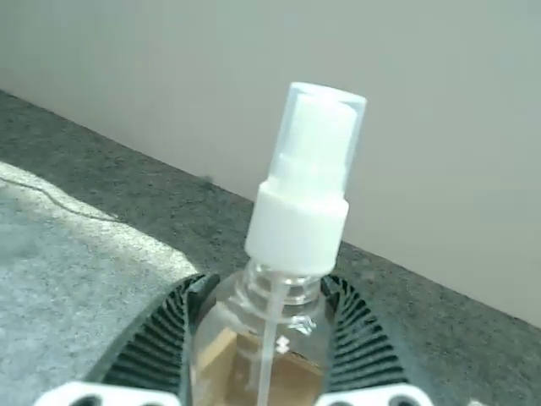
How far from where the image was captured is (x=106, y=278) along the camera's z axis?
21.9 cm

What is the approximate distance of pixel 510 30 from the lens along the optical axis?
0.216 meters

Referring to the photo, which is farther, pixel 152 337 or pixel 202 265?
pixel 202 265

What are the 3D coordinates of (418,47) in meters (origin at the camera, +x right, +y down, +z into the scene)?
(0.086, -0.097, 0.238)

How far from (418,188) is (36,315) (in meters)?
0.242

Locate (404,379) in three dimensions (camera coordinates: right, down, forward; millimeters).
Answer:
(26, 36, 79)

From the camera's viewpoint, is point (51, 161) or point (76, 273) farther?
point (51, 161)

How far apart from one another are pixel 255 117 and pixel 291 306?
22.3 centimetres

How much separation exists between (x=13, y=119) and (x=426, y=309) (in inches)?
15.39

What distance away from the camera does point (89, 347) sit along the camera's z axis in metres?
0.181

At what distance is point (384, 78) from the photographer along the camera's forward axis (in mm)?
252

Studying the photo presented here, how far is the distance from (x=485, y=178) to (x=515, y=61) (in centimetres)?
7.2

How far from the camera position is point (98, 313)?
0.198 meters

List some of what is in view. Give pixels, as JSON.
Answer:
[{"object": "capped bottle", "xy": [229, 356]}]

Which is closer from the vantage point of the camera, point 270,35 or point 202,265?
point 202,265

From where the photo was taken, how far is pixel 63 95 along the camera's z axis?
374 millimetres

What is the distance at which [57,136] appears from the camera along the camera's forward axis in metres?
0.346

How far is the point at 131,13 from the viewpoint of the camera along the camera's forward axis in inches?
12.22
